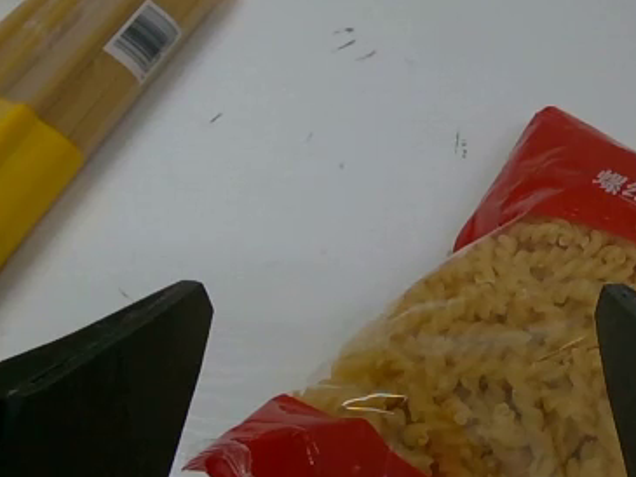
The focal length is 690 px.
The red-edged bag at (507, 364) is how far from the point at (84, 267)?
181 mm
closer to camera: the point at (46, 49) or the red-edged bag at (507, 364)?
The red-edged bag at (507, 364)
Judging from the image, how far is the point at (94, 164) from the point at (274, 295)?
108 mm
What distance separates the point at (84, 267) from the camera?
297 mm
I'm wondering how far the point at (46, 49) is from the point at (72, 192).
62 mm
